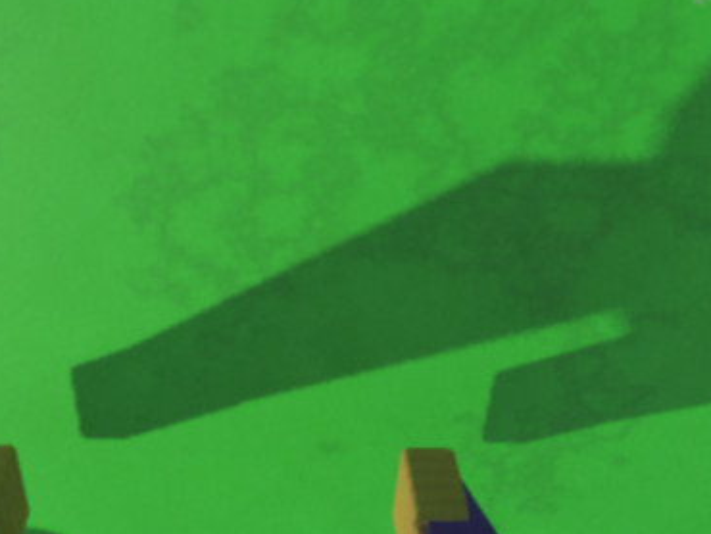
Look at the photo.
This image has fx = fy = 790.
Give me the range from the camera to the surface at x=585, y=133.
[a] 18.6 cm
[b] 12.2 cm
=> b
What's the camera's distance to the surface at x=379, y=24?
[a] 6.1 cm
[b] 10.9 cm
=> b
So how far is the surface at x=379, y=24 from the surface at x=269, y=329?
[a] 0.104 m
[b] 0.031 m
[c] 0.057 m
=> c
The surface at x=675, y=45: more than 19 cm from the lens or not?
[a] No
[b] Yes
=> a
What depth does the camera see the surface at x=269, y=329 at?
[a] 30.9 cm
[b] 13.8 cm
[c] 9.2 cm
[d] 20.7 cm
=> b
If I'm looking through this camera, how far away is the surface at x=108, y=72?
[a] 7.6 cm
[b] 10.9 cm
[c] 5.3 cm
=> b
